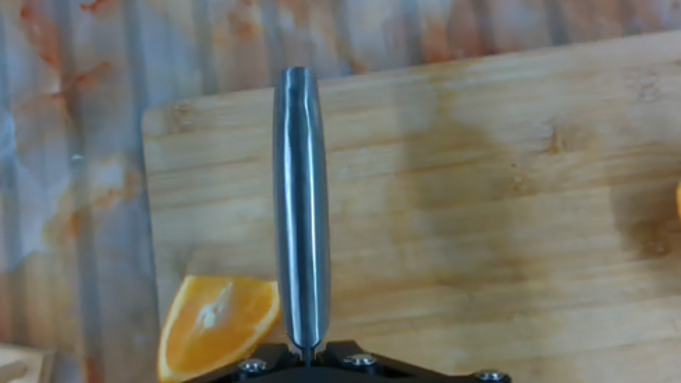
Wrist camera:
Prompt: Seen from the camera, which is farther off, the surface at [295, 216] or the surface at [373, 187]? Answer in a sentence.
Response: The surface at [373, 187] is further.

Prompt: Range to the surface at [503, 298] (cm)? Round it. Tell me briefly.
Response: About 33 centimeters from the camera.

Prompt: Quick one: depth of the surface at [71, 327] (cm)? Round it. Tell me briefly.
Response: Roughly 34 centimeters from the viewpoint.

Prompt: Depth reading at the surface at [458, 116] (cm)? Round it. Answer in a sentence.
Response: Its depth is about 34 centimeters.

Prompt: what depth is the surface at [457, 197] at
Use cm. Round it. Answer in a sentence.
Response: The camera is 34 centimeters from the surface at [457, 197].

